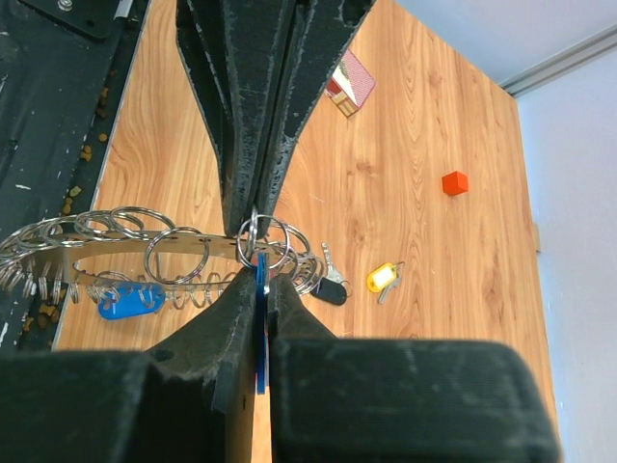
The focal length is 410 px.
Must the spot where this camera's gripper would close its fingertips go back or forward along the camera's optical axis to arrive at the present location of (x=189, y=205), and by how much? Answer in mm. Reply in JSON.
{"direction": "forward", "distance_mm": 200}

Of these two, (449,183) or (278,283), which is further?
(449,183)

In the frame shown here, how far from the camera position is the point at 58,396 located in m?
0.031

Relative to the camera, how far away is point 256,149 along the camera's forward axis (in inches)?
4.83

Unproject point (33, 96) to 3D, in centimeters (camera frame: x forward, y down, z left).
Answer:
(28.7, -9.8, 20.1)

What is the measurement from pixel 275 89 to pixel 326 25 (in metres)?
0.021

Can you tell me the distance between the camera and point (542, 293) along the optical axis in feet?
2.347

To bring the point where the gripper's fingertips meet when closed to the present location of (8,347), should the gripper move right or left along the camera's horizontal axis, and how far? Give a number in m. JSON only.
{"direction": "left", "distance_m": 0.174}

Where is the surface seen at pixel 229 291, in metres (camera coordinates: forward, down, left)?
(0.118, 0.017, 0.023)

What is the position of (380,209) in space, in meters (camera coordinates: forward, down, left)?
(0.505, -0.026, -0.086)

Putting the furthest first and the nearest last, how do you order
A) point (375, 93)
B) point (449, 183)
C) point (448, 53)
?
point (448, 53) > point (449, 183) > point (375, 93)

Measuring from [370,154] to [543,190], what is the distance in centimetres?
43.8

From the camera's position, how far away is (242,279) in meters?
0.132

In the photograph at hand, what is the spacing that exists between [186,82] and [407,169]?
0.311 metres

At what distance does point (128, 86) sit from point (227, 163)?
0.833 feet

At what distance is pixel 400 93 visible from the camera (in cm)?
59.6

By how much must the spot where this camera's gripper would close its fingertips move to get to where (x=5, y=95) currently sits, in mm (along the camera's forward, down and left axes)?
(126, -113, 198)

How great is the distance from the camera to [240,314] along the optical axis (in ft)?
0.326

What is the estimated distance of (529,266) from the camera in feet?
2.337

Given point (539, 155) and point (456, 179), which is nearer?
point (456, 179)

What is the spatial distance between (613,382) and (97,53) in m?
0.768

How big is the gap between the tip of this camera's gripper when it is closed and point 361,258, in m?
0.323

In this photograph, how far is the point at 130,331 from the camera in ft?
0.970

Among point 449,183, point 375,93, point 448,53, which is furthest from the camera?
point 448,53

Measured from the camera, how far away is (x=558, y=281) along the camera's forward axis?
2.344 feet

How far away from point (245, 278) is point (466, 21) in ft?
2.592

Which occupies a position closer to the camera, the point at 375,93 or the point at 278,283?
the point at 278,283
